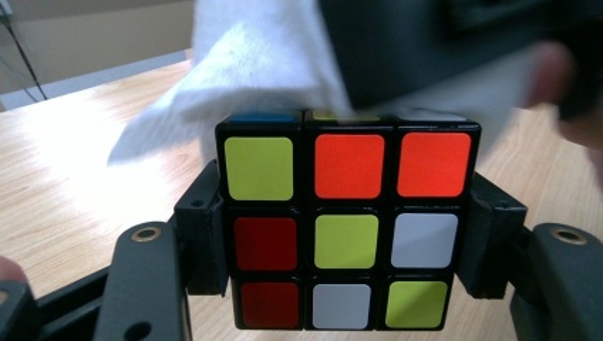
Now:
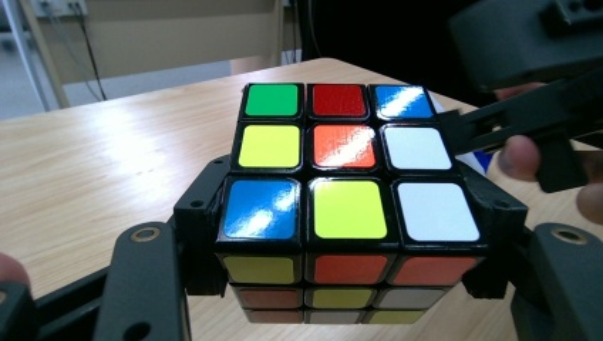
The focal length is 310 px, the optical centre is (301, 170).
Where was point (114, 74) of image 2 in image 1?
[56, 78]
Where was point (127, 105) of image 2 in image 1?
[55, 107]
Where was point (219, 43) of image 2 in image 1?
[169, 33]
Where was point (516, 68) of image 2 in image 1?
moved
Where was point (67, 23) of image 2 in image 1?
out of view
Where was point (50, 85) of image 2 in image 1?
out of view
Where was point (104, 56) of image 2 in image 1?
[41, 58]
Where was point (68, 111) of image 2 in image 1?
out of view
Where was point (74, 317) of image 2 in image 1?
on the gripper
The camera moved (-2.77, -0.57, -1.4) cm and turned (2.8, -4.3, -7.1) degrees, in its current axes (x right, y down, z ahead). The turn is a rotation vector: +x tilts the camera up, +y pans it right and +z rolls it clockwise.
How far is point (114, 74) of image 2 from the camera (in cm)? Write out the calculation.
Match in image 1: (56, 78)
Lens distortion: small
Without the rotation = (56, 78) rotated by (-2.8, 4.3, 7.1) degrees = (106, 72)
Parallax in x = 106 - 114 = -8 px, too small to triangulate
Estimated depth ≈ 141.5 cm
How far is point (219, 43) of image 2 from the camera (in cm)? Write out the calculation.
Match in image 1: (169, 33)
Lens distortion: small
Without the rotation = (169, 33) rotated by (-2.8, 4.3, 7.1) degrees = (214, 41)
Parallax in x = 214 - 219 = -5 px, too small to triangulate
Estimated depth ≈ 170.0 cm
